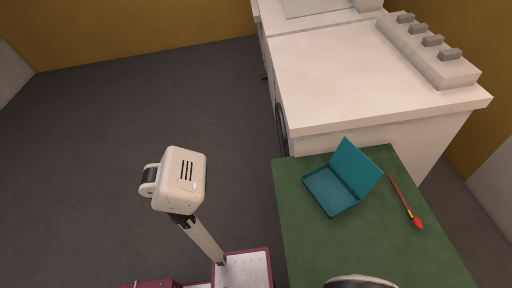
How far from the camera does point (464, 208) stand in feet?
5.344

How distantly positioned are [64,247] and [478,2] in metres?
3.255

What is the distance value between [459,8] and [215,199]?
7.034ft

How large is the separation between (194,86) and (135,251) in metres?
1.969

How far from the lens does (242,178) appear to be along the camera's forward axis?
2031mm

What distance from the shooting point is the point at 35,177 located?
7.786 feet

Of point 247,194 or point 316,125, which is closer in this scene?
point 316,125

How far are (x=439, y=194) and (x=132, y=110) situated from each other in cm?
310.1

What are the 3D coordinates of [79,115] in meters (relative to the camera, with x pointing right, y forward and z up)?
(-2.164, 2.956, 0.349)

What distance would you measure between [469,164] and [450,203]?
0.303m

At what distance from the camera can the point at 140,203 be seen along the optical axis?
6.595 feet

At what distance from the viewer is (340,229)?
2.834 feet

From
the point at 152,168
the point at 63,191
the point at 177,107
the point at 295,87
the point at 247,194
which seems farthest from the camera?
the point at 177,107

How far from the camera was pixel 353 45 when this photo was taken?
124.9 cm

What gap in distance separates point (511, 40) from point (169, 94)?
9.725ft

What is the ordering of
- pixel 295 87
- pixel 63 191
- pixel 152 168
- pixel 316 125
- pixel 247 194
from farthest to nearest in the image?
pixel 63 191 > pixel 247 194 > pixel 295 87 > pixel 316 125 > pixel 152 168

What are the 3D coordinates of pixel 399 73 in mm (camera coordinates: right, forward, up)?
(627, 1053, 308)

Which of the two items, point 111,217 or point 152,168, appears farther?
point 111,217

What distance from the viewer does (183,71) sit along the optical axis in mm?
3292

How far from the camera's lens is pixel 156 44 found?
3.716 metres

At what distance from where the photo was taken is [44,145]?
2674 millimetres

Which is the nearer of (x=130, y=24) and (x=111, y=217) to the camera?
(x=111, y=217)

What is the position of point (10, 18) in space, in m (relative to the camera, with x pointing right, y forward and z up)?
(-3.344, 3.284, 1.709)
